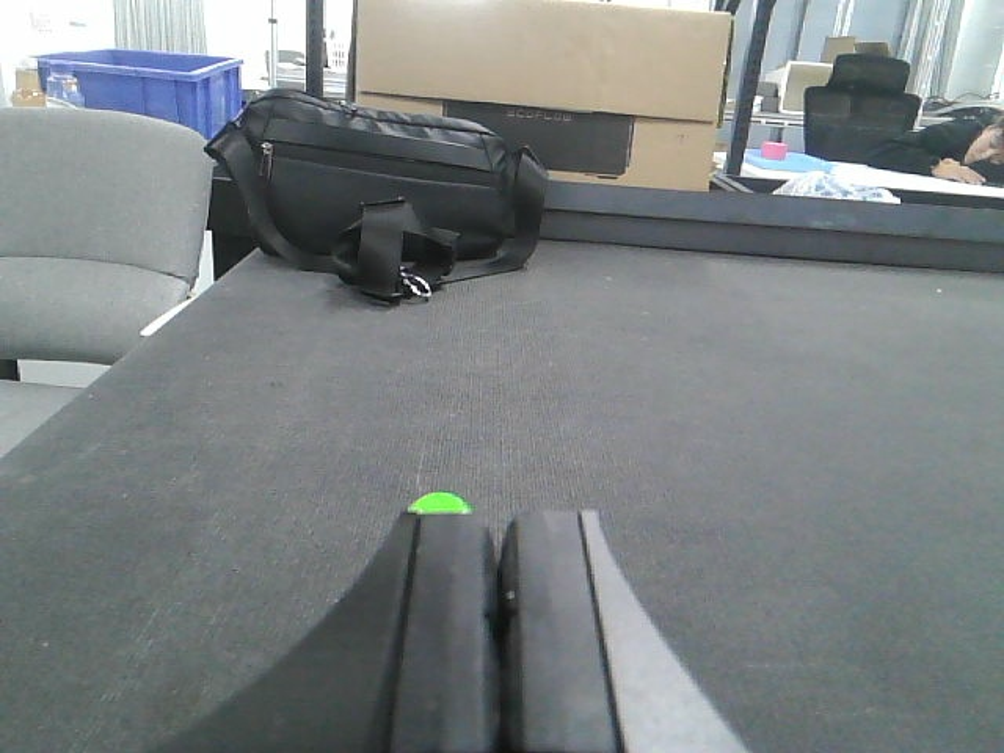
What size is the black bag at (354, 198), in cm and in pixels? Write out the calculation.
Real size ≈ 33.2 cm
Edge pixels: (231, 177), (539, 230)
Size in pixels = √((539 − 231)² + (230 − 177)²) = 313 px
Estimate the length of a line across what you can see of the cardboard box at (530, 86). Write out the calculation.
Real size ≈ 44.9 cm
Edge pixels: (357, 72), (720, 102)
Size in pixels = √((720 − 357)² + (102 − 72)²) = 364 px
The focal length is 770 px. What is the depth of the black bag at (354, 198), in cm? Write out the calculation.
Depth = focal length × real size / size in pixels = 770 × 33.2 / 313 = 81.7 cm
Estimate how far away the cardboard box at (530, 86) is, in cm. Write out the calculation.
Depth = focal length × real size / size in pixels = 770 × 44.9 / 364 = 95.0 cm
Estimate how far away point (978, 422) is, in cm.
56.3
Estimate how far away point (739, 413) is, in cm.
54.7
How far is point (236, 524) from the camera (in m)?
0.387
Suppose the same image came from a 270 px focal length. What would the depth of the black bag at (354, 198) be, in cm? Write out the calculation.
Depth = focal length × real size / size in pixels = 270 × 33.2 / 313 = 28.6 cm
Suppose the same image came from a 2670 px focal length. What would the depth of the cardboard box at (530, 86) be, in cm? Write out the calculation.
Depth = focal length × real size / size in pixels = 2670 × 44.9 / 364 = 329.3 cm
